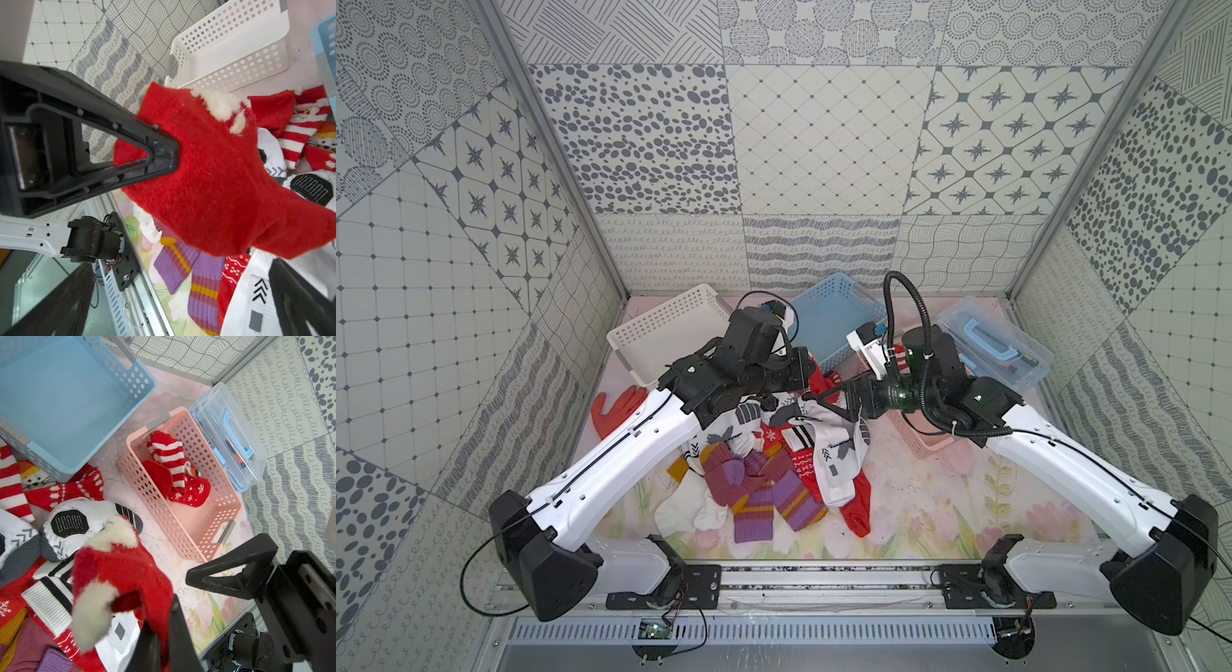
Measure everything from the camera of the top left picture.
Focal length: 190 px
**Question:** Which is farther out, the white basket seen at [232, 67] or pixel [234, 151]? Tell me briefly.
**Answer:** The white basket seen at [232, 67], it's more distant.

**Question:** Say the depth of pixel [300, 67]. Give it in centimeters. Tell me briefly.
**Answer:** 36.3 cm, roughly.

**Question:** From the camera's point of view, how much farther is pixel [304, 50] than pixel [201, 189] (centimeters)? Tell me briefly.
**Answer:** Looks like 27.5 cm.

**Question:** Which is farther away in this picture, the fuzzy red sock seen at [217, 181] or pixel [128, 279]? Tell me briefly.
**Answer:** Pixel [128, 279] lies farther out.

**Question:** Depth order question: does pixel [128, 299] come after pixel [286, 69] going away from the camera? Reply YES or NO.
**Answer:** YES

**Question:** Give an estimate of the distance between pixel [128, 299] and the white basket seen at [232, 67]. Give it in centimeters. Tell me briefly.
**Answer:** Close to 52.9 cm.

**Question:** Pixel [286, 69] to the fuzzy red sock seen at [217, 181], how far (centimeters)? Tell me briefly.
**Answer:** Looks like 41.4 cm.

